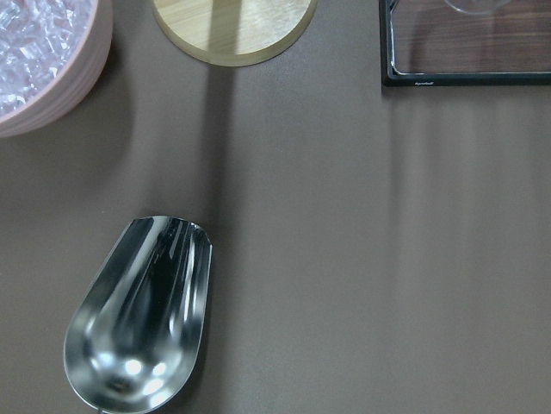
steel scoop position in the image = [142, 315]
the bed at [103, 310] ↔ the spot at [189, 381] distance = bed not found
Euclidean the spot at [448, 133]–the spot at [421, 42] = 83 millimeters
